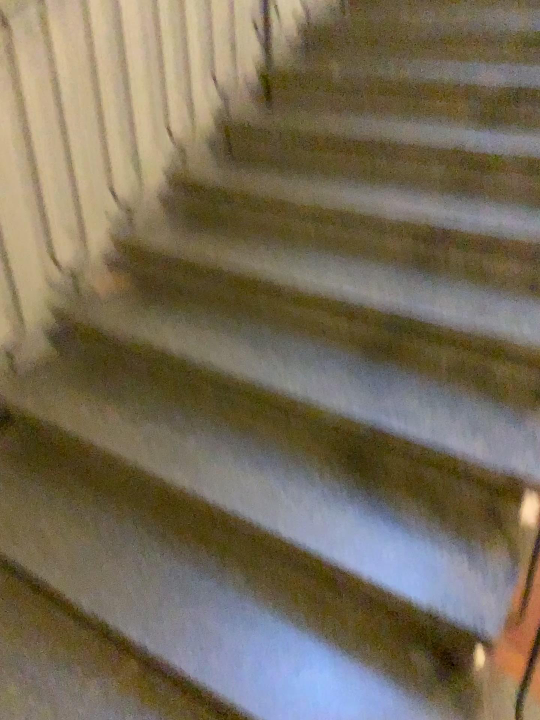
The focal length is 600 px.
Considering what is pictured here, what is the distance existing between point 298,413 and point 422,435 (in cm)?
37

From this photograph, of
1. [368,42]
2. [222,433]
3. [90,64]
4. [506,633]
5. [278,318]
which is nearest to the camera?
[506,633]

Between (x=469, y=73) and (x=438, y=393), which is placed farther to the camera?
(x=469, y=73)

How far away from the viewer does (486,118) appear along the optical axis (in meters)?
2.09

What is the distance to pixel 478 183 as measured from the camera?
1.90m

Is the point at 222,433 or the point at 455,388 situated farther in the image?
the point at 222,433

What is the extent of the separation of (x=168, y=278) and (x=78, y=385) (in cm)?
52

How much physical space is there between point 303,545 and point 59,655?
0.67 meters

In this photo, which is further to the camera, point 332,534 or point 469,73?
point 469,73

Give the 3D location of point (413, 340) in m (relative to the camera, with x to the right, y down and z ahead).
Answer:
(0.41, -0.03, 1.71)

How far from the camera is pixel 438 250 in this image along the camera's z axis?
186 centimetres

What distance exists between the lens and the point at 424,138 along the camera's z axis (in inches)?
81.8

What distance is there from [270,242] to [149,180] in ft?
2.58

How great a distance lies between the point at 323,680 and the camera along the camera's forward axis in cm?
124

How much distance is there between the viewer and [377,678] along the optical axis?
4.06ft

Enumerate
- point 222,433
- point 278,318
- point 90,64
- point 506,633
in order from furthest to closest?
point 90,64, point 278,318, point 222,433, point 506,633

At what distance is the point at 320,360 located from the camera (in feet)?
5.54

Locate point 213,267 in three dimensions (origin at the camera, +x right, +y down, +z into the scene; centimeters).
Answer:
(-18, -29, 202)

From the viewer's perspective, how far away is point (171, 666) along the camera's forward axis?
129cm

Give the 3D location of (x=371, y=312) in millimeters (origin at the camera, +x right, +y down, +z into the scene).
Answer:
(294, -115, 1731)

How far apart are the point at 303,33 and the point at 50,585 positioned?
2569mm

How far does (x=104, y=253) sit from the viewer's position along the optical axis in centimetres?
247

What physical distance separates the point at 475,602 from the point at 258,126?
2.05m
